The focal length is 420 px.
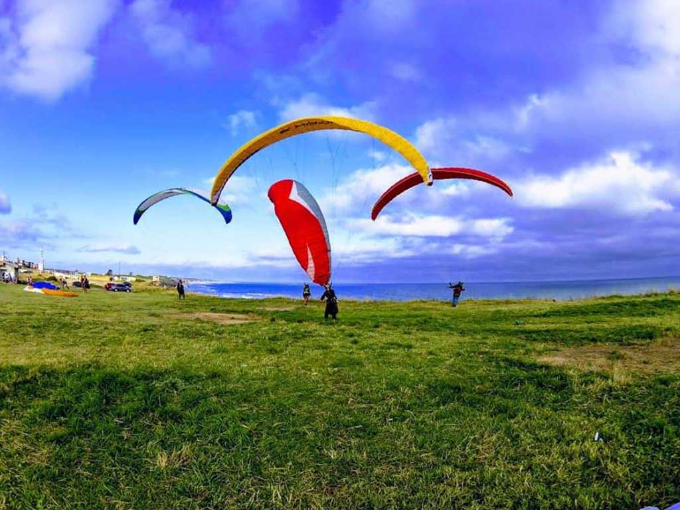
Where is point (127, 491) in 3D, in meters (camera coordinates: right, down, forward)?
(-2.67, 2.96, 5.32)

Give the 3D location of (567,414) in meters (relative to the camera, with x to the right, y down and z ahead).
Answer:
(3.77, 2.65, 7.04)

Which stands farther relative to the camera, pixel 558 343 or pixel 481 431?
pixel 558 343

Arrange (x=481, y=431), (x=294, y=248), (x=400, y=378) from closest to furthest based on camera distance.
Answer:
(x=481, y=431) < (x=400, y=378) < (x=294, y=248)

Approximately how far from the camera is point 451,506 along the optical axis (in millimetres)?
5031

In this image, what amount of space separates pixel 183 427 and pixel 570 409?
6439 mm

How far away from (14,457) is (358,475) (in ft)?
15.5

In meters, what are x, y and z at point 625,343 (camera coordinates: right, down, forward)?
(8.54, 2.66, 12.73)

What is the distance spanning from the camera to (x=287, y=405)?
7.39m

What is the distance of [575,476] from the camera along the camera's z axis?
5.46 m

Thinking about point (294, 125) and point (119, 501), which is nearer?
point (119, 501)

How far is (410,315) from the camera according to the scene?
2384cm

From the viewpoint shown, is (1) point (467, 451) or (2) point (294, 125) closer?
(1) point (467, 451)

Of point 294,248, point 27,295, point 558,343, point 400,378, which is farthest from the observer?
point 27,295

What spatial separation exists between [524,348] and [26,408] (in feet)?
38.8

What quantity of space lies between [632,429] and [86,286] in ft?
188

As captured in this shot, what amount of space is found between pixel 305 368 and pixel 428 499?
4.99 m

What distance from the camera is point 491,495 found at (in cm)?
516

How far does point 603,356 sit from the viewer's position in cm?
1108

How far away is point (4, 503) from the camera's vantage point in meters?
5.04

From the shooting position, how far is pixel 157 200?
24000mm

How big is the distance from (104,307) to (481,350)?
23.7 meters

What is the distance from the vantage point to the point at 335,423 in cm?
684
